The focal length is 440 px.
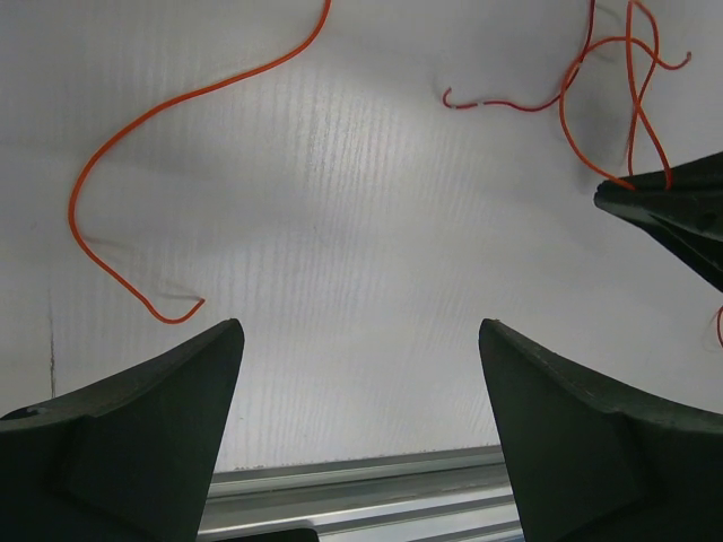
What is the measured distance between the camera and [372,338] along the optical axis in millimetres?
240

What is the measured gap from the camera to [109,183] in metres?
0.172

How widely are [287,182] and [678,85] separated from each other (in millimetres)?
229

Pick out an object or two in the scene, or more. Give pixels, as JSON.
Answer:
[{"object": "loose orange strand", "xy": [73, 202]}]

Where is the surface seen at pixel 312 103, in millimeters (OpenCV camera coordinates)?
(-15, -77, 184)

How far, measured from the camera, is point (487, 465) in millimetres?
314

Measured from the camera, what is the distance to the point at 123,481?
78 mm

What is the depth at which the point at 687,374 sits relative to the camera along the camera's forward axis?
34.9cm

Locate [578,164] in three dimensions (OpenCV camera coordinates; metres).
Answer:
(0.128, -0.068, 0.238)

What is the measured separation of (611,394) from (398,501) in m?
0.252

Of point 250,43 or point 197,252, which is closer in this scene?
point 250,43

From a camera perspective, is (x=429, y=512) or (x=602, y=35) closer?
(x=602, y=35)

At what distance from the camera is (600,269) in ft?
0.895

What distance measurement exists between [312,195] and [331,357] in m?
0.088

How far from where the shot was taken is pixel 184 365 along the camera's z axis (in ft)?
0.340

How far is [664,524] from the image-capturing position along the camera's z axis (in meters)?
0.060

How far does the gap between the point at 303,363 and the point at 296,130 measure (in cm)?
11.6

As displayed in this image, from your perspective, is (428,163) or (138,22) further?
(428,163)
